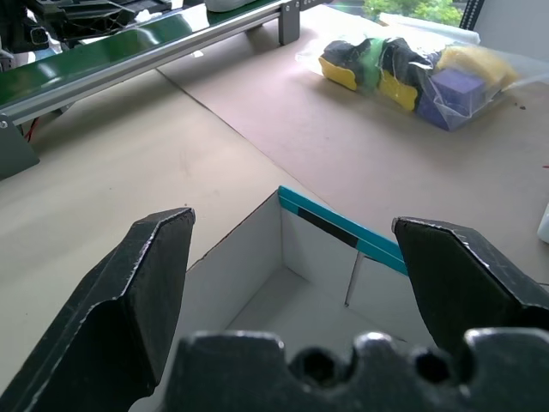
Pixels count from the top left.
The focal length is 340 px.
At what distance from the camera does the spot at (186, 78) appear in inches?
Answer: About 20.3 in.
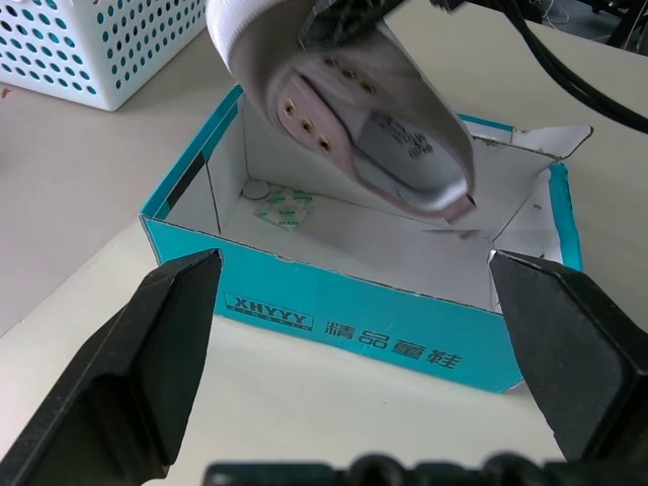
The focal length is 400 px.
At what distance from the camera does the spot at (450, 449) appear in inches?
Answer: About 7.7 in.
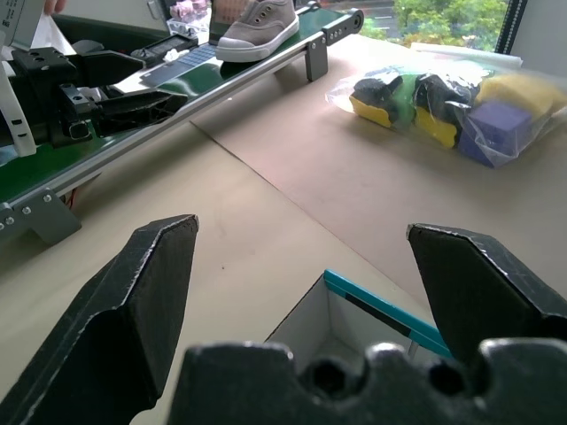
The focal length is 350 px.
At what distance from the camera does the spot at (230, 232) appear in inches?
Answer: About 14.9 in.
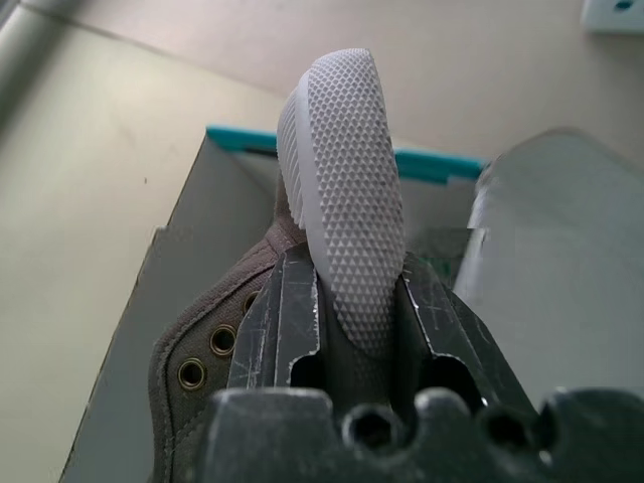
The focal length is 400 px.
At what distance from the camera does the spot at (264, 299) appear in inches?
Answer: About 2.9 in.
